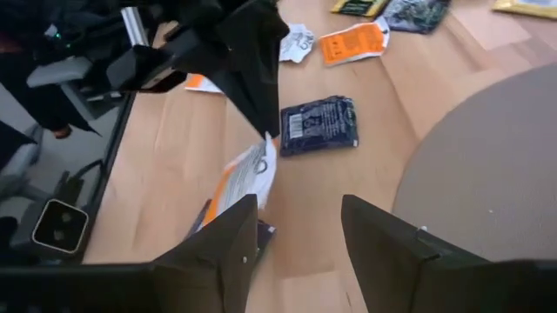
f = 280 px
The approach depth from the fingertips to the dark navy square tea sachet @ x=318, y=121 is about 180 millimeters.
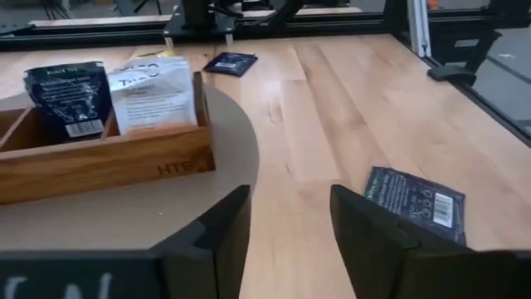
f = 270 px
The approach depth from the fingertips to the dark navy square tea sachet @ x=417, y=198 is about 94 millimeters.
